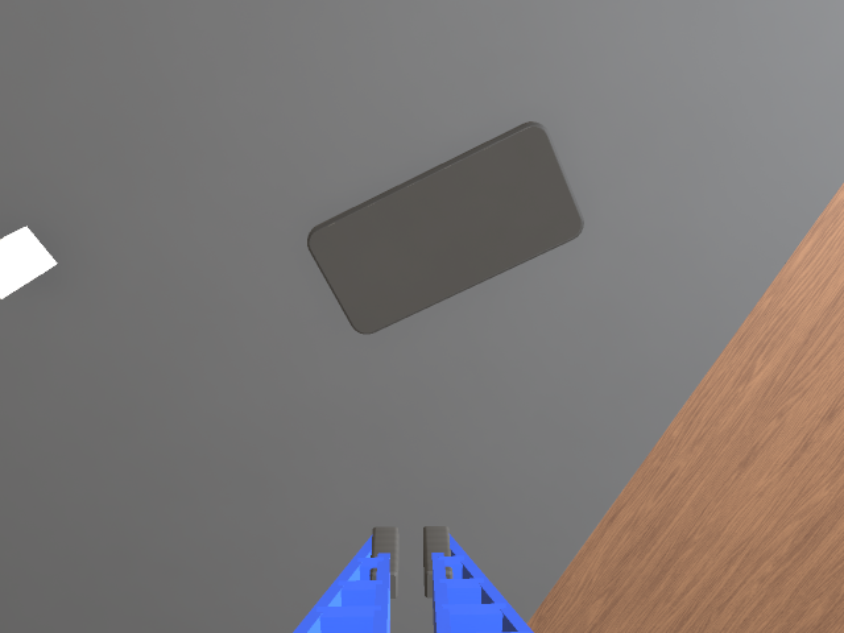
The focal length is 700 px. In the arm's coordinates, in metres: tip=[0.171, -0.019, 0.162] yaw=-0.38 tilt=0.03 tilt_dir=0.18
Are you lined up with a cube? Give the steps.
Cube: at (21, 260)
Going straight down, the gripper lands at: (395, 258)
Error right in the image: about -0.192 m
Error up in the image: about 0.006 m
Image right, in the arm's axes = (cos(yaw), sin(yaw)) = (cos(-0.38), sin(-0.38)) = (0.929, -0.371)
Image up, in the arm's axes = (-sin(yaw), cos(yaw)) = (0.371, 0.929)
Move = error right * image right + error up * image up = -0.192 * (0.929, -0.371) + 0.006 * (0.371, 0.929) = (-0.176, 0.077) m
Target = tip + move = (0.171, -0.019) + (-0.176, 0.077) = (-0.005, 0.058) m
Distance to move = sqrt((-0.176)^2 + 0.077^2) = 0.192 m
Lined up (within 0.02 m)? 0.192 >= 0.02, so no
